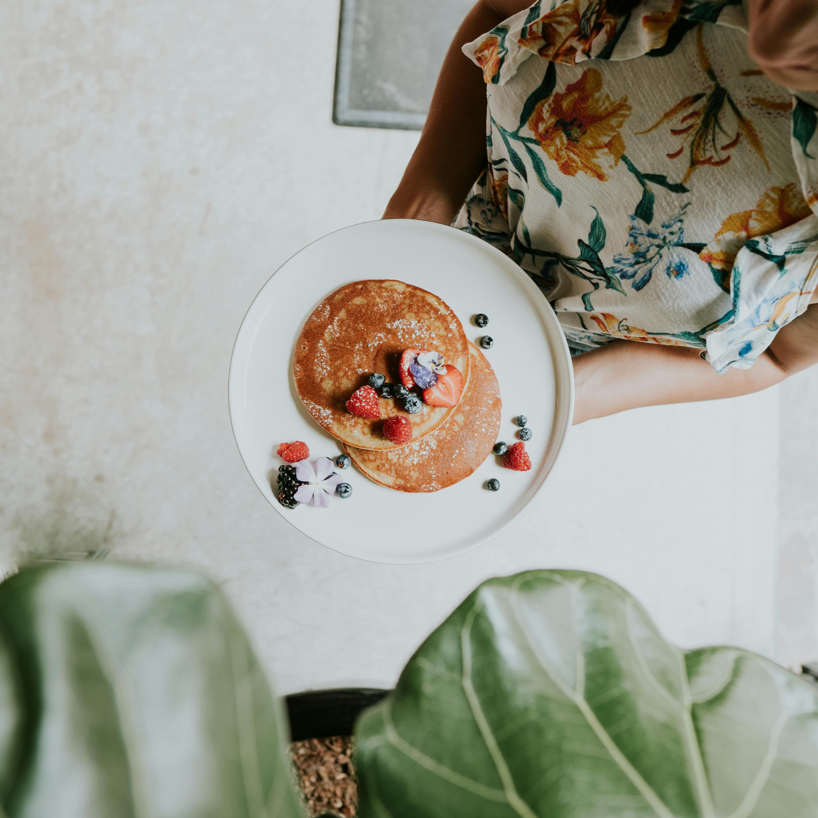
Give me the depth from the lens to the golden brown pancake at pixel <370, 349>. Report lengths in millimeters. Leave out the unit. 538
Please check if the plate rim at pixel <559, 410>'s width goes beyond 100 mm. yes
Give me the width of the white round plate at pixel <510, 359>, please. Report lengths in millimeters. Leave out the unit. 269
